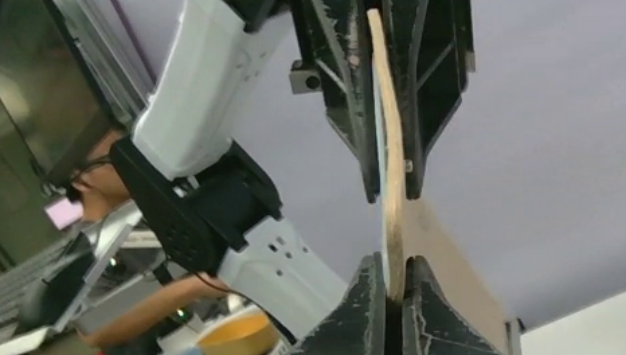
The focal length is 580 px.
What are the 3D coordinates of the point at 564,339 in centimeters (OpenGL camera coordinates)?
(30.3, -19.6, -65.6)

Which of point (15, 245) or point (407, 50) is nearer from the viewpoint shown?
point (407, 50)

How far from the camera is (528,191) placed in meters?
0.715

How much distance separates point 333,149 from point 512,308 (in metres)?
0.328

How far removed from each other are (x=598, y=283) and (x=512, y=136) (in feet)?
0.764

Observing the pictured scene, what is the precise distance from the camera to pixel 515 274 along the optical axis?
0.753 meters

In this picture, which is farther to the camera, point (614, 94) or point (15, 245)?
point (15, 245)

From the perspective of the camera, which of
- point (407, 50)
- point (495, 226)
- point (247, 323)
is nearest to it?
point (407, 50)

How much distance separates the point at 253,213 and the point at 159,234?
0.261ft

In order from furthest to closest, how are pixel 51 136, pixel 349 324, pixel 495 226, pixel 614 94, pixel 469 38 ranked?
1. pixel 51 136
2. pixel 495 226
3. pixel 614 94
4. pixel 469 38
5. pixel 349 324

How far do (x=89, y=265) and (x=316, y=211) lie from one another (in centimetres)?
29.0

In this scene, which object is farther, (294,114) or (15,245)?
(15,245)

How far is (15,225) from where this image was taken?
15.401ft

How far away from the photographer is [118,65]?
79.6 centimetres

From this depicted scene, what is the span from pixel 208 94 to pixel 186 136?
4.8 centimetres

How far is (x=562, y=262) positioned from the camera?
28.69 inches

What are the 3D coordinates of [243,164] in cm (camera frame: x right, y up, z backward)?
(-5.5, 1.0, -50.2)

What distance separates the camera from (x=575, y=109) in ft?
2.197

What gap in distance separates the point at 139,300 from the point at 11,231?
14.310 ft

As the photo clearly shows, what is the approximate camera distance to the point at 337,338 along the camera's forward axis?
90mm

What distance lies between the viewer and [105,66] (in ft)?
2.615

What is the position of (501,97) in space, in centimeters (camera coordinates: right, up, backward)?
(23.2, 9.8, -69.1)

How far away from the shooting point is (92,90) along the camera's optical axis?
664 millimetres
